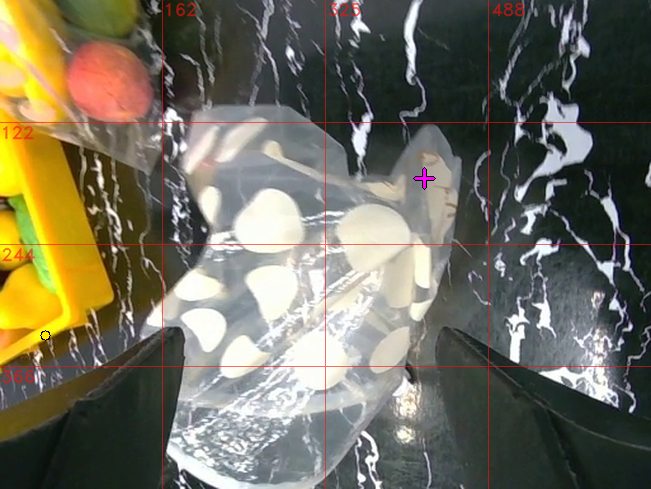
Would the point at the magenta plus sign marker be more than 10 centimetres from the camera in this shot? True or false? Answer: True
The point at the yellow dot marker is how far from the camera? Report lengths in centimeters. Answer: 48.3
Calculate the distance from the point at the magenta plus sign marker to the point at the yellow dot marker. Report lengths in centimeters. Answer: 43.9
